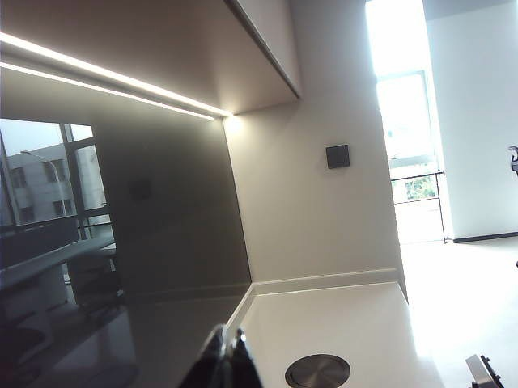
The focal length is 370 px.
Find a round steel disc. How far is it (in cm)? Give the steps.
Location: (317, 370)
Edges: (286, 371), (350, 371)
Apparent size = 350 - 286 = 64 px
Real size ≈ 17.1 cm
Distance = focal length · real size / apparent size = 370 · 17.1 / 64 = 98.9 cm
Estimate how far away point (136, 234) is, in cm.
81.6
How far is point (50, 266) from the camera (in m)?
0.57
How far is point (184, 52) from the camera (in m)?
0.67
